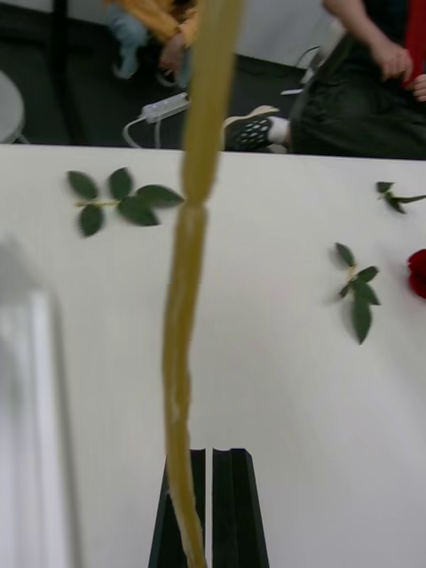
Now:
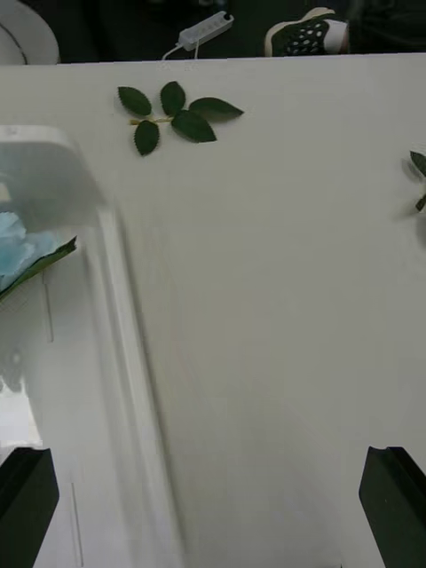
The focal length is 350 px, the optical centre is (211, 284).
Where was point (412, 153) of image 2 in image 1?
[338, 245]
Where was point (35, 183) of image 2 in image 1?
out of view
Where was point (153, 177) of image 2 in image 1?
[94, 257]
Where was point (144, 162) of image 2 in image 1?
[86, 243]
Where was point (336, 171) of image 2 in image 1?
[270, 258]
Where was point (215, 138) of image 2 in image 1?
[158, 223]
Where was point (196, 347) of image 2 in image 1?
[122, 434]
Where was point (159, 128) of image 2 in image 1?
[105, 211]
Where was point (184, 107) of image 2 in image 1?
[130, 194]
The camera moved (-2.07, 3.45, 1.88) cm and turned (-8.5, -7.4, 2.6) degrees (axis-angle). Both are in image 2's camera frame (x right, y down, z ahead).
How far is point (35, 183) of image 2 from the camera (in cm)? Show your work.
Same point in image 1: out of view, so can't triangulate
Depth ≈ 27.3 cm
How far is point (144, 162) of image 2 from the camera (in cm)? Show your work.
Same point in image 1: (86, 243)
Lens distortion: small
Corrected for the turn = (86, 243) rotated by (8.5, 7.4, -2.6) degrees = (130, 196)
Shift in y = 196 - 162 = 34 px
Pixels from centre = 196 - 284 = -88 px
Depth = (focal length · move down - pixels from centre · move ahead) / shift = (350 · 3.45 - (-88) · 1.88) / 34 = (1207.5 - (-165.44)) / 34 = 1372.94 / 34 = 40.4 cm
